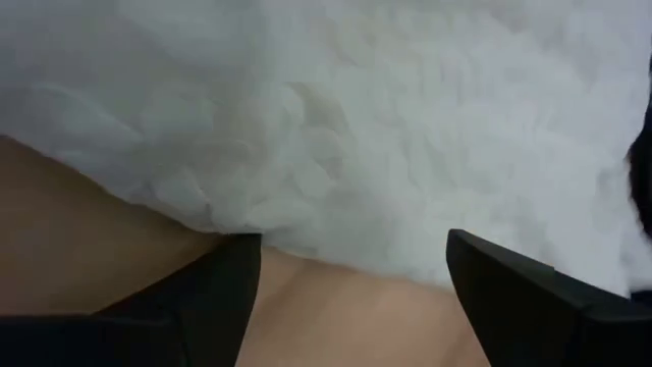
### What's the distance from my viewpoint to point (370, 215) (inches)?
5.3 in

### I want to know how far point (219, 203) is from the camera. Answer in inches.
3.8 in

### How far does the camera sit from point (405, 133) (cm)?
14.2 cm

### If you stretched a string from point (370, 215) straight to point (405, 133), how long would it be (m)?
0.039 m

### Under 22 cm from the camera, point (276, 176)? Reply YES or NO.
YES

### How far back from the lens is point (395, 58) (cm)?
13.2 cm

